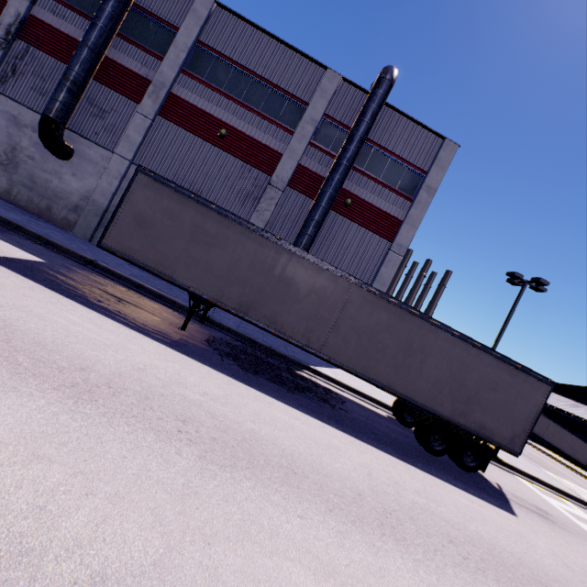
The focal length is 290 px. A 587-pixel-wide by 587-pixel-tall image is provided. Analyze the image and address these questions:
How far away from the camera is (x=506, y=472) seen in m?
12.7

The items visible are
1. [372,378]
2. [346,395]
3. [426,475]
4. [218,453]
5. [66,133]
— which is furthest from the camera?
[66,133]

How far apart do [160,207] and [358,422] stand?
906cm

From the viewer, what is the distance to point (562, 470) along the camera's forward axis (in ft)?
81.4

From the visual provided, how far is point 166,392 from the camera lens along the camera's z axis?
5.20m

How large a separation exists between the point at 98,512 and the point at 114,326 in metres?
5.08

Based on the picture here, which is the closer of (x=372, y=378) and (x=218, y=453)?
(x=218, y=453)

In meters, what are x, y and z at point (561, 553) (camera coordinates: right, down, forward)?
(6.37, 6.17, 6.97)

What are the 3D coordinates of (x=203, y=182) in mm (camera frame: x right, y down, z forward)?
(-5069, -6253, 16469)

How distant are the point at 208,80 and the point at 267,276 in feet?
46.2

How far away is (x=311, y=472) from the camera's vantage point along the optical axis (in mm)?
4977

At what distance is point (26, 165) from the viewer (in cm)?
1565

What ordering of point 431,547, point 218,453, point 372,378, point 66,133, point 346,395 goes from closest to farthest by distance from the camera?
point 218,453, point 431,547, point 372,378, point 346,395, point 66,133

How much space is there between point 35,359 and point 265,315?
5.82 metres

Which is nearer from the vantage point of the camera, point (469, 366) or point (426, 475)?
point (426, 475)

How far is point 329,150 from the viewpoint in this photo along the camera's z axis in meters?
17.1

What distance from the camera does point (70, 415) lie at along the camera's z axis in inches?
140

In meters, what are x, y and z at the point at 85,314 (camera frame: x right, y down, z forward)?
(-4.81, 0.48, 6.80)

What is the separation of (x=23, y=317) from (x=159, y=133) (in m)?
14.6

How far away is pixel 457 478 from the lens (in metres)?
8.59

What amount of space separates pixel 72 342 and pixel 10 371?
151cm

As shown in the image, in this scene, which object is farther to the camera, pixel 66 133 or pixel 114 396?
pixel 66 133

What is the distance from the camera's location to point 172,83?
1609cm
